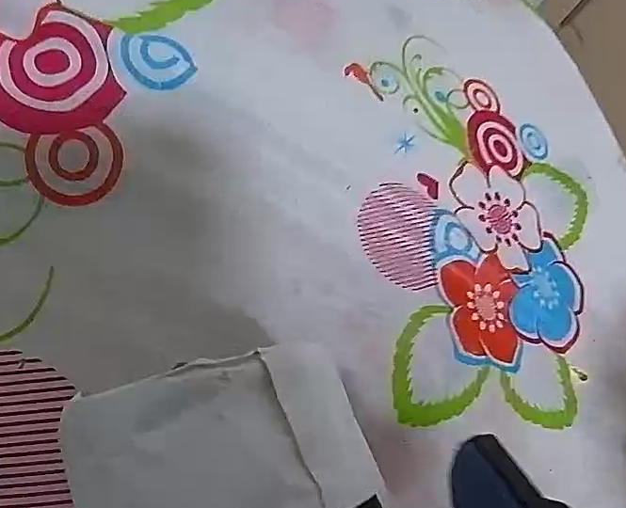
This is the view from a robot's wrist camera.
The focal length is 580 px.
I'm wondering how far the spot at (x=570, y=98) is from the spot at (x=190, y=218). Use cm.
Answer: around 19.2 centimeters
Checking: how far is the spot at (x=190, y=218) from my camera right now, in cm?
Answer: around 16.9 centimeters
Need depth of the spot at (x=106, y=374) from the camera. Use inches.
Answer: around 5.8 inches
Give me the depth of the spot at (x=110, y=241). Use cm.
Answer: around 15.9 centimeters
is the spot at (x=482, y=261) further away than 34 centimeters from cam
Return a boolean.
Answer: false
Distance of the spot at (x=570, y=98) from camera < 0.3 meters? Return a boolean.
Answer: true
